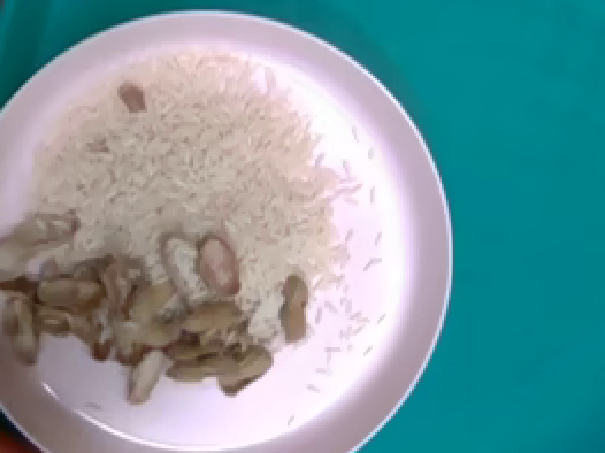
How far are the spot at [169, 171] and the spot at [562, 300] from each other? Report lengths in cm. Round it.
17
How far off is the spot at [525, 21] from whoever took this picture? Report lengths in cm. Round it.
31
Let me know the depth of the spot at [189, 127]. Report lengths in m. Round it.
0.28
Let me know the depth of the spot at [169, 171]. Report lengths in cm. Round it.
28
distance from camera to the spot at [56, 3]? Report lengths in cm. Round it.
27
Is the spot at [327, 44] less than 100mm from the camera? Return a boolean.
False
